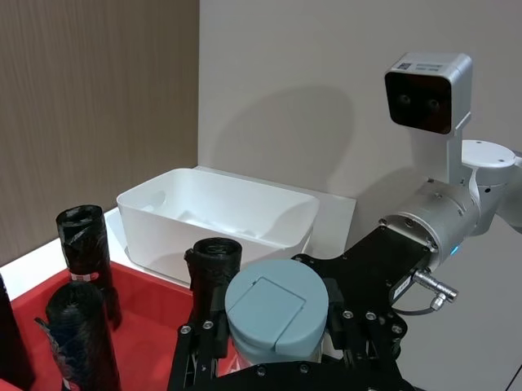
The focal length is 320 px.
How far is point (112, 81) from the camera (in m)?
0.63
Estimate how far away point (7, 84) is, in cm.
45.3
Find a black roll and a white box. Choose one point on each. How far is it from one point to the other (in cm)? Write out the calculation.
Black roll: at (77, 327), depth ≈ 21.9 cm
White box: at (183, 207), depth ≈ 66.1 cm
Offset in the image plane ≈ 7.0 cm
Depth offset = 66.1 - 21.9 = 44.2 cm
Straight-line distance = √(offset in the image plane² + depth offset²) = √(7.0² + 44.2²) = 44.8 cm
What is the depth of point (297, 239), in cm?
61.8
